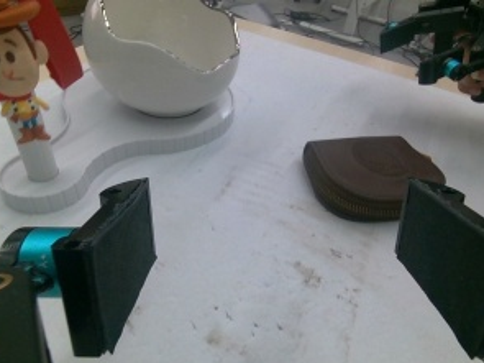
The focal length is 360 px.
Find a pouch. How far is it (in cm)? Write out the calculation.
Position in the image: (361, 168)
Edges: (309, 179), (443, 179)
Apparent size = 443 - 309 = 134 px
Physical size ≈ 11.0 cm
Depth = focal length × physical size / apparent size = 360 × 11.0 / 134 = 29.6 cm
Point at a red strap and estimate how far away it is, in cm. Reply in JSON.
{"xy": [48, 28], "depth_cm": 18.8}
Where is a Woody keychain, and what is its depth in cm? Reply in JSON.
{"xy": [4, 53], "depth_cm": 16.7}
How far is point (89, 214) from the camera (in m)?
0.248
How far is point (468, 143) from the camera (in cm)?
41.4
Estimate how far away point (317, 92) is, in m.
0.452
